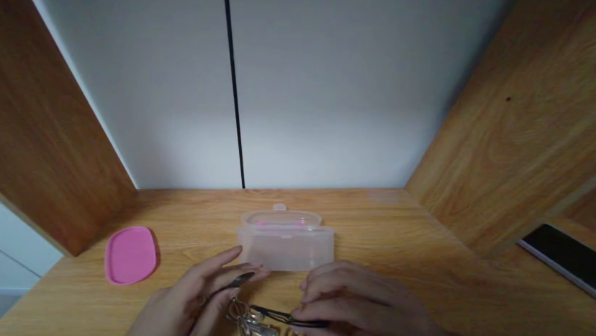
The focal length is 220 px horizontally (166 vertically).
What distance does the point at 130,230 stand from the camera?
0.306 metres

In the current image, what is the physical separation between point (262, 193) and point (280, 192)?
3.7cm

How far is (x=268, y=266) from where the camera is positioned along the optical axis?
0.953 ft

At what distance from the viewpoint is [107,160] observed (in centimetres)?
33.5

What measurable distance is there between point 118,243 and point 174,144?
0.244m

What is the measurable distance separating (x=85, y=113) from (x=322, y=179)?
17.28 inches

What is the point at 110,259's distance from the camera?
0.849 ft

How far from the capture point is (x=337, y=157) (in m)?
0.465

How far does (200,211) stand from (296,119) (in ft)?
0.922

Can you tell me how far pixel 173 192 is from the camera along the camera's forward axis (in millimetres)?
431

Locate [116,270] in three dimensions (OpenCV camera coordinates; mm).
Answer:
(-236, 180, 247)

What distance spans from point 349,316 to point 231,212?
0.271 meters

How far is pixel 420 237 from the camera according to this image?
0.379 metres

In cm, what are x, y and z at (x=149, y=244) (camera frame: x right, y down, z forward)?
(-21.7, 14.9, 28.8)

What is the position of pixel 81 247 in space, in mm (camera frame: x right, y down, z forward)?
(-319, 157, 271)

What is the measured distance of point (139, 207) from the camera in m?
0.374

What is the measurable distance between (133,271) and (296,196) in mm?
308

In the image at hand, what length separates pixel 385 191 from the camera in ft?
1.611
